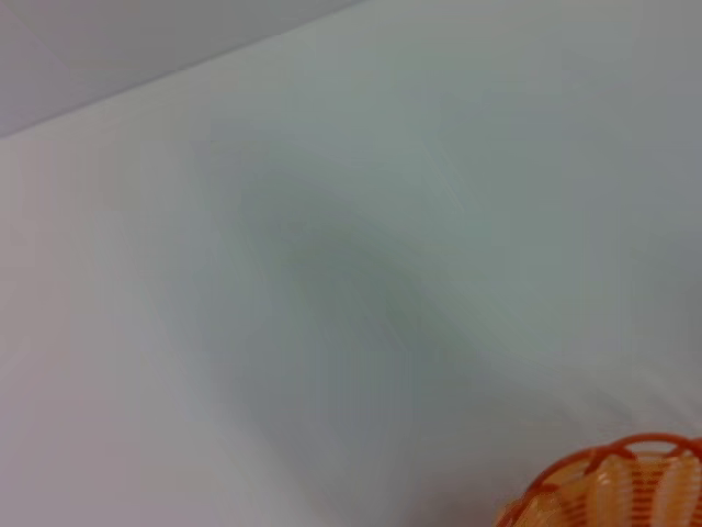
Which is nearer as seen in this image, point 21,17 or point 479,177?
point 21,17

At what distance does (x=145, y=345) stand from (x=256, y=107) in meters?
0.154

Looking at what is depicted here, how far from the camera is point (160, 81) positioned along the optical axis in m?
0.356

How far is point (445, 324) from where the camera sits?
0.320 meters

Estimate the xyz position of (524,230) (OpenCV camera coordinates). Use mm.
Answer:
(99, -20, 365)

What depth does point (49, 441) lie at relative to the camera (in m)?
0.253

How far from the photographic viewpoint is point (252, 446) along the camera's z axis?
0.881ft

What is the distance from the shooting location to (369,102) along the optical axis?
394 mm

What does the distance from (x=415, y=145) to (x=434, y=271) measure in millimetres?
86

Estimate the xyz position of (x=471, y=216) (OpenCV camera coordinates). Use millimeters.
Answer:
(69, -27, 362)

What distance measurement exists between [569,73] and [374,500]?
1.062 ft

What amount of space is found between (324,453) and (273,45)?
0.808 feet

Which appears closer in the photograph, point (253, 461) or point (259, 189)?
point (253, 461)

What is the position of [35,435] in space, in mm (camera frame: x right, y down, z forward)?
(-115, 63, 253)

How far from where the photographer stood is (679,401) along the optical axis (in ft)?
1.069

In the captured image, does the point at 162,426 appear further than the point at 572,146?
No

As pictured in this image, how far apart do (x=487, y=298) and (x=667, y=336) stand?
97 mm

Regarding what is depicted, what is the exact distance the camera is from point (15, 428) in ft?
0.830

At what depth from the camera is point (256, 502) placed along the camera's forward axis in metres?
0.257

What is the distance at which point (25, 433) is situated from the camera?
253 millimetres

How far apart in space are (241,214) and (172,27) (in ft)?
0.323
